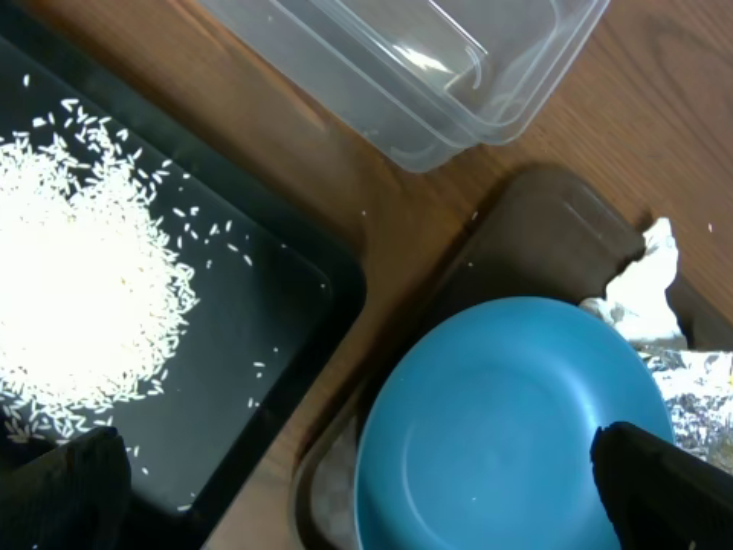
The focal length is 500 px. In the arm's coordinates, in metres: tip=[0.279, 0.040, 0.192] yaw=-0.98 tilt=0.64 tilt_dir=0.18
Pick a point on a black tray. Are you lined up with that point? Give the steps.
Black tray: at (280, 307)
Going straight down, the gripper lands at: (257, 376)
Gap right in the picture ≈ 0.012 m
Gap up in the picture ≈ 0.039 m
Picture right, in the arm's axes = (cos(yaw), sin(yaw)) = (cos(-0.98), sin(-0.98)) = (0.557, -0.830)
Picture up, in the arm's axes = (-sin(yaw), cos(yaw)) = (0.830, 0.557)
Move = gap right · picture right + gap up · picture up = 0.012 · (0.557, -0.830) + 0.039 · (0.830, 0.557) = (0.039, 0.012) m
Target = tip + move = (0.279, 0.040) + (0.039, 0.012) = (0.318, 0.052) m
Length of the move = √(0.039² + 0.012²) = 0.041 m
Lined up (within 0.02 m)? 0.041 ≥ 0.02, so no
